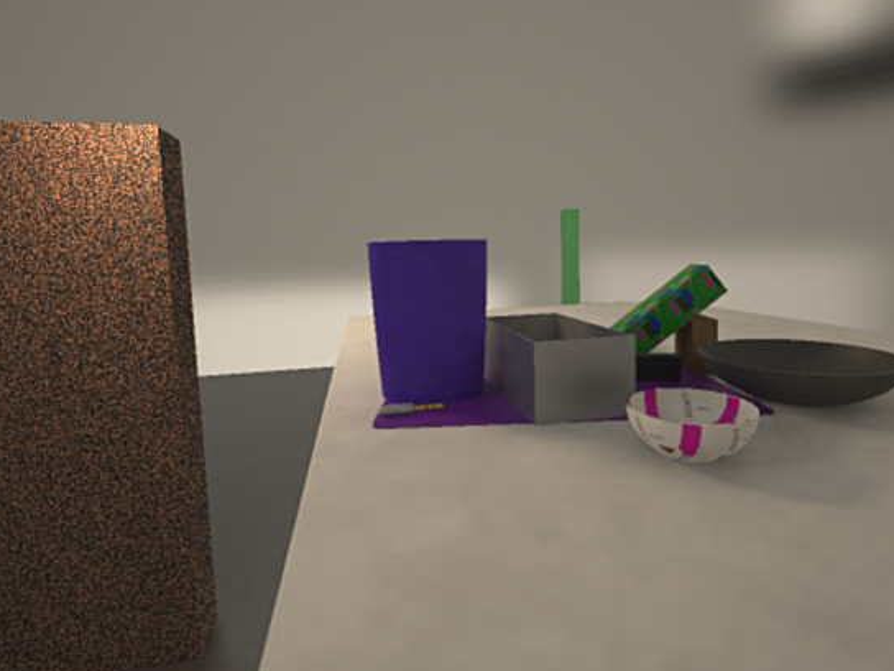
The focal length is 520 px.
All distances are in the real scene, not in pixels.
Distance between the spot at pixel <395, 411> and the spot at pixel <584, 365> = 18.4 centimetres
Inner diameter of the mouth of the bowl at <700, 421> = 9.1 centimetres
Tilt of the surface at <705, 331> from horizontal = 90°
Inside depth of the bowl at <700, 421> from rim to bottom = 3.4 centimetres
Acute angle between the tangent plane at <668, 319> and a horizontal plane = 90°
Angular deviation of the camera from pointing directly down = 81°
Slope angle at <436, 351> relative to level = 86°
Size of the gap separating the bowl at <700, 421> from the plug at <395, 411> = 18.1 centimetres
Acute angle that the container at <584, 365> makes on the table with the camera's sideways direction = 80°
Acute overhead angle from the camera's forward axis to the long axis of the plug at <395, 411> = 81°
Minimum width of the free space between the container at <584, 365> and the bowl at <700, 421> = 4.1 centimetres
